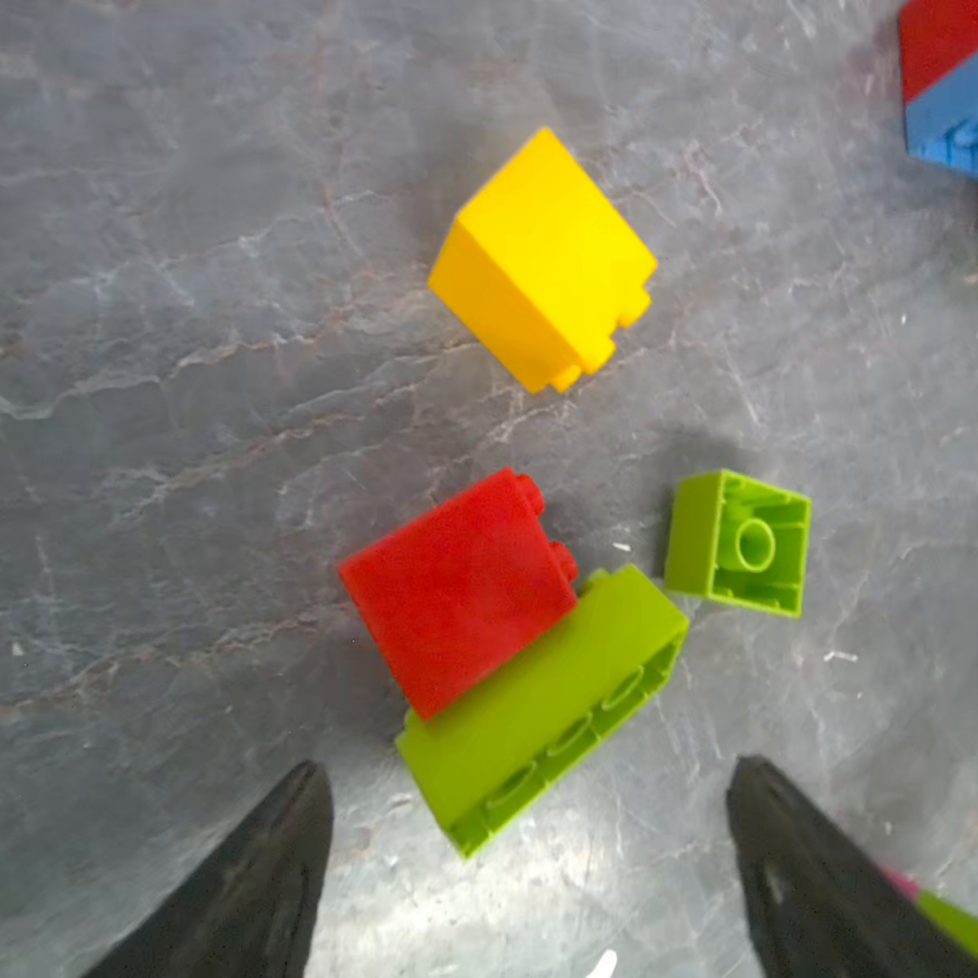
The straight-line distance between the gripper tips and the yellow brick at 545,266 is 9.9 cm.
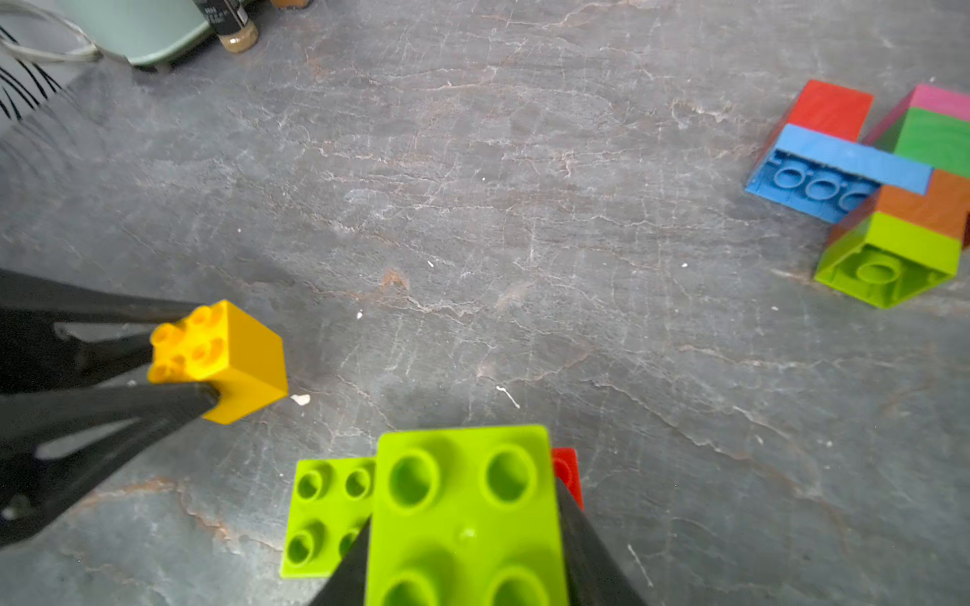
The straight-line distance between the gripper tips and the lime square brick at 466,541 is 3.4 cm.
